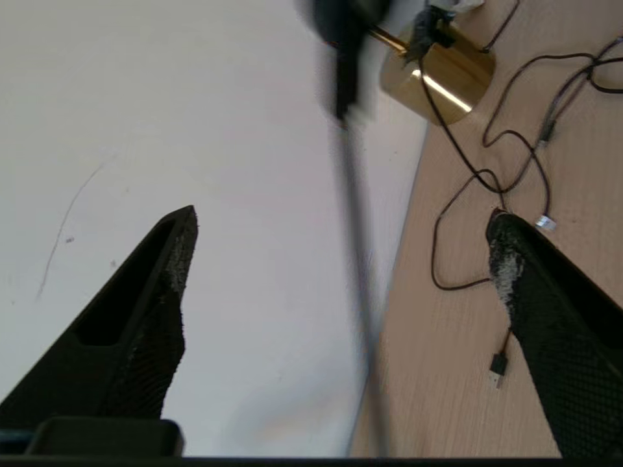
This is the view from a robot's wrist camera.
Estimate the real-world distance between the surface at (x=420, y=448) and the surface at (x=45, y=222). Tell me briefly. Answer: Between the surface at (x=420, y=448) and the surface at (x=45, y=222), the distance is 45.7 cm.
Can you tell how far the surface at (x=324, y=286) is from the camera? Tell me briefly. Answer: From the lens, the surface at (x=324, y=286) is about 54.7 cm away.
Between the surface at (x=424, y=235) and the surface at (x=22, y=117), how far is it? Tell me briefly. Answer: The estimated distance from the surface at (x=424, y=235) to the surface at (x=22, y=117) is 49.2 cm.
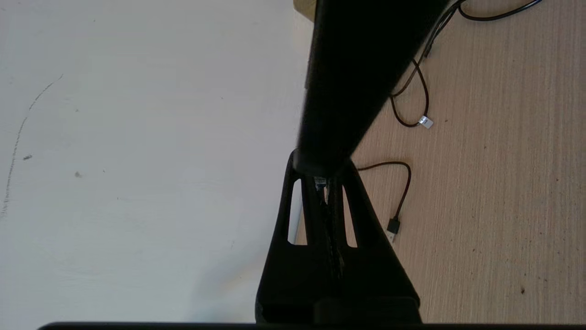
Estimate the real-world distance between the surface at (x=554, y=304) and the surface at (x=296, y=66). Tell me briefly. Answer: Between the surface at (x=554, y=304) and the surface at (x=296, y=66), the distance is 48.5 cm.
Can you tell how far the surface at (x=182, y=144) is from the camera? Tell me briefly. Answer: From the lens, the surface at (x=182, y=144) is about 42.9 cm away.
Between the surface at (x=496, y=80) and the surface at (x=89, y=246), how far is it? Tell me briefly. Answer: The estimated distance from the surface at (x=496, y=80) to the surface at (x=89, y=246) is 52.3 cm.
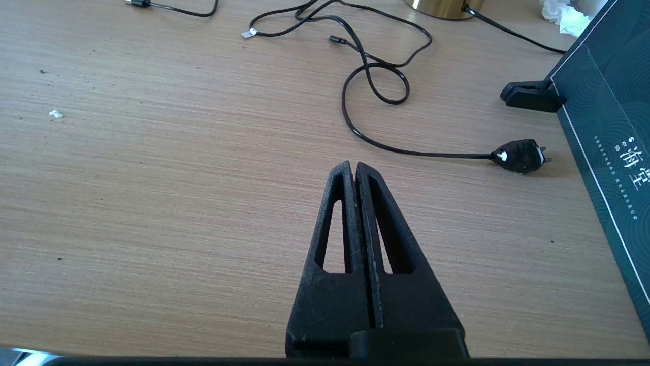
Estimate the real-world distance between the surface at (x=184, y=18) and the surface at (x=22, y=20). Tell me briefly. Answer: Between the surface at (x=184, y=18) and the surface at (x=22, y=20), the distance is 16.9 cm.
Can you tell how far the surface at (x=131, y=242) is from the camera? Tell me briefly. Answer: From the lens, the surface at (x=131, y=242) is about 23.7 cm away.
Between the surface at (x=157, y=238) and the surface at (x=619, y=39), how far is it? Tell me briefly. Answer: The estimated distance from the surface at (x=157, y=238) to the surface at (x=619, y=39) is 43.8 cm.
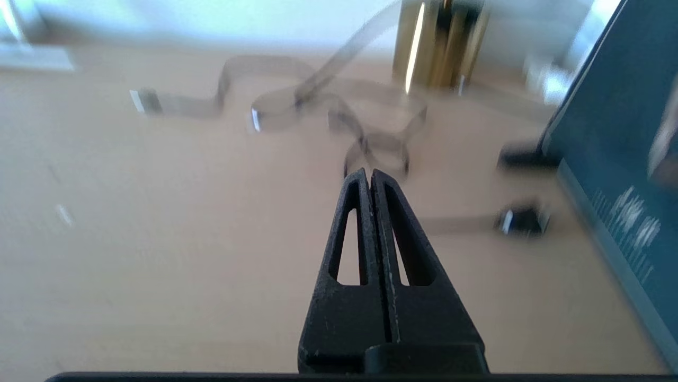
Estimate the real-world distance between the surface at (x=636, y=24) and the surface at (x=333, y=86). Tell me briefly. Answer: Between the surface at (x=636, y=24) and the surface at (x=333, y=86), the distance is 33.5 cm.
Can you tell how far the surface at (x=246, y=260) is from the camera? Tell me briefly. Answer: From the lens, the surface at (x=246, y=260) is about 29.2 cm away.
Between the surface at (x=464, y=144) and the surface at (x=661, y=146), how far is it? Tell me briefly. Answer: The estimated distance from the surface at (x=464, y=144) to the surface at (x=661, y=146) is 18.8 cm.
